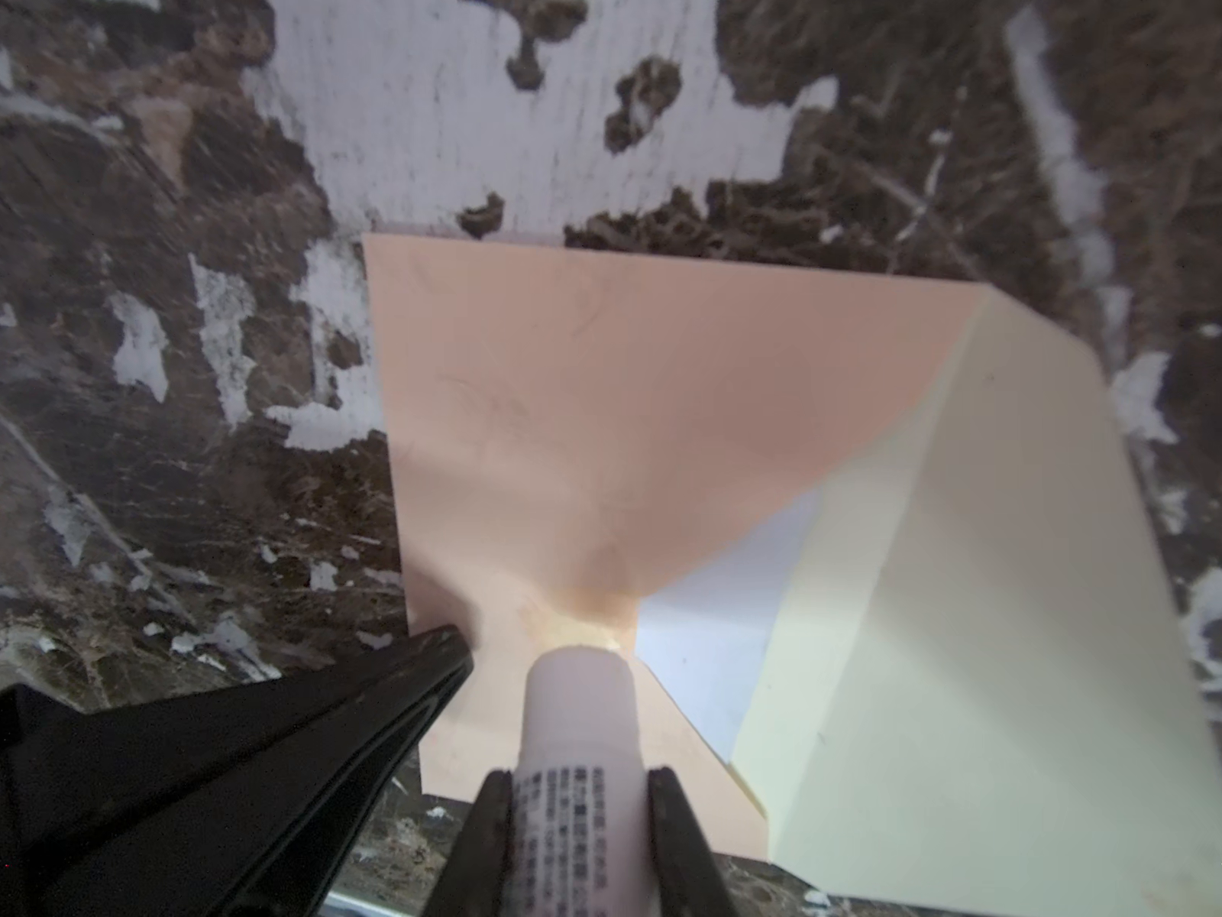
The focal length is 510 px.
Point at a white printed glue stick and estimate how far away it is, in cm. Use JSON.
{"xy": [580, 730], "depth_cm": 8.9}
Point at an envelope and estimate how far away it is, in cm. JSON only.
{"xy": [600, 413], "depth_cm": 10.8}
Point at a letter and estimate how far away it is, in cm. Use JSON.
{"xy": [719, 604], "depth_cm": 12.2}
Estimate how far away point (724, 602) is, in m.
0.12
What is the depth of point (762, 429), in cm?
10.3
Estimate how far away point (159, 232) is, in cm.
10.9
